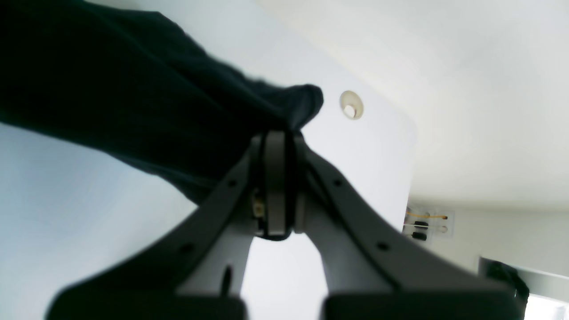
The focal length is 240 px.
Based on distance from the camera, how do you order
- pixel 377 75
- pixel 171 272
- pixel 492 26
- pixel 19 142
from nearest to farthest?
pixel 171 272, pixel 19 142, pixel 492 26, pixel 377 75

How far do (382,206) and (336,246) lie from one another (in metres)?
0.526

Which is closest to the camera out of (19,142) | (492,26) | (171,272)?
(171,272)

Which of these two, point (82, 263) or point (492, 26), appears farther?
point (492, 26)

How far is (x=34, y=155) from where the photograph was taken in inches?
11.43

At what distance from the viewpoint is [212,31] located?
42.0 cm

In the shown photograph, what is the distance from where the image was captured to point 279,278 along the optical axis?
0.417 m

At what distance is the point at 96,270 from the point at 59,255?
0.045m

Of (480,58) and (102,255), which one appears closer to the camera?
(102,255)

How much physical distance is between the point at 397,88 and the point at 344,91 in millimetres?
225

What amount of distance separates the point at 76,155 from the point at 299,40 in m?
0.434

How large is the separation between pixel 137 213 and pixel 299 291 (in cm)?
29.5

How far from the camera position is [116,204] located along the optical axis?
0.323 meters

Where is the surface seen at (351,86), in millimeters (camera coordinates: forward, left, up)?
(560, -152, 170)

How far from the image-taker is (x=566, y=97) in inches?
21.43

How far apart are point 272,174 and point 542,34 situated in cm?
64.2

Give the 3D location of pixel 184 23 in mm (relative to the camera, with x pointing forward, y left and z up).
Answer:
(398, 166, 224)

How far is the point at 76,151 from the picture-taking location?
1.018 ft

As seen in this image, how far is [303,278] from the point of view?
1.437 ft

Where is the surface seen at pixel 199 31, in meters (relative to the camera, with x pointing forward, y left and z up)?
(0.409, 0.144, 0.217)

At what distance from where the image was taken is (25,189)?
0.923 ft

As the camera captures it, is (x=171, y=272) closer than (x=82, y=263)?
Yes

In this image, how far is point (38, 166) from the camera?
0.952 ft
